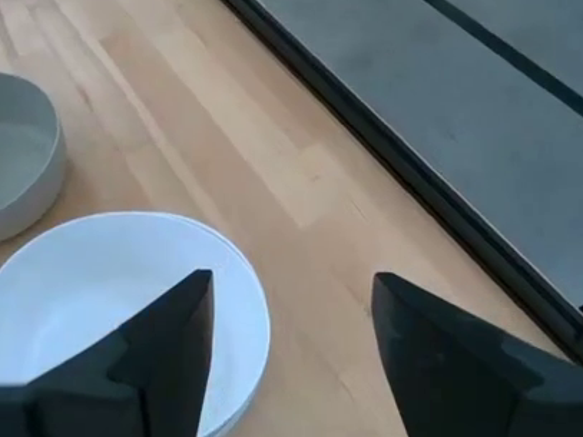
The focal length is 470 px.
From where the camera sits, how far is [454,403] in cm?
7.3

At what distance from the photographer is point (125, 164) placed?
0.41m

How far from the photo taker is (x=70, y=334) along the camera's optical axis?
315 mm

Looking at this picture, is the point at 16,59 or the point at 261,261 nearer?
the point at 261,261

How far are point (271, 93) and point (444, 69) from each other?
1437 mm

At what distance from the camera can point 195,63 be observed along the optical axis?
1.543 feet

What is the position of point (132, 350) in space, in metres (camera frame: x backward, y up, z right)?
(-0.068, -0.020, -0.024)

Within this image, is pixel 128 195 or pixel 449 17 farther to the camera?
pixel 449 17

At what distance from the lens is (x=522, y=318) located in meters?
0.36

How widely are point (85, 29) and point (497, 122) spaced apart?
1.44m

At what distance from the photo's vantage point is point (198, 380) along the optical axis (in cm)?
9.0

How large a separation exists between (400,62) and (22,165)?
61.29 inches

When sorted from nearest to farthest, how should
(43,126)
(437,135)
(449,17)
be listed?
1. (43,126)
2. (437,135)
3. (449,17)

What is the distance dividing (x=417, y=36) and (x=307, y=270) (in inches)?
65.18

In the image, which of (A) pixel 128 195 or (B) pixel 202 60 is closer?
(A) pixel 128 195

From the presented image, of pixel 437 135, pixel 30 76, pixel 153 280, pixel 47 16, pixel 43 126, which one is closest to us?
pixel 153 280

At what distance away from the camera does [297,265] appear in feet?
1.22

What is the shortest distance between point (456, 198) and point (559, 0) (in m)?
1.97

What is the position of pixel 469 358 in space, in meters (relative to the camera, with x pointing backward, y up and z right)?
(-0.069, -0.020, 0.025)

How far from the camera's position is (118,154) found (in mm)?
411

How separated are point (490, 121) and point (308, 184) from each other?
4.573ft

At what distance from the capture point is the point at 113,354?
6.6 cm

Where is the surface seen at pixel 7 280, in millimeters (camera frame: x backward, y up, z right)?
(-284, -40, -184)
